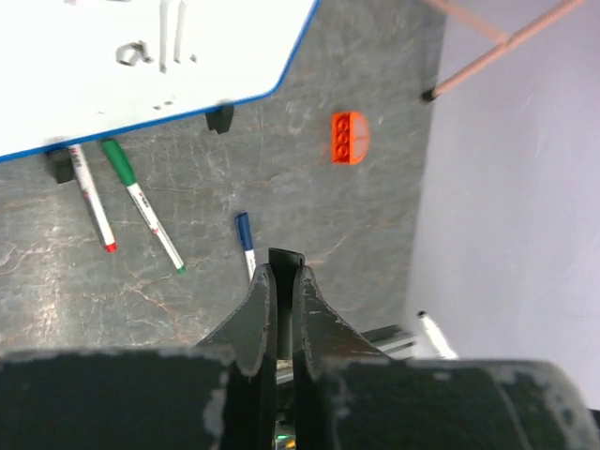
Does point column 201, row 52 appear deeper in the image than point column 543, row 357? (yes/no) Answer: no
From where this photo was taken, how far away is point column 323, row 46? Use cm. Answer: 50 cm
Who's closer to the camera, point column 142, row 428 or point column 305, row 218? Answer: point column 142, row 428
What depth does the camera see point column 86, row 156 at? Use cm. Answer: 33 cm
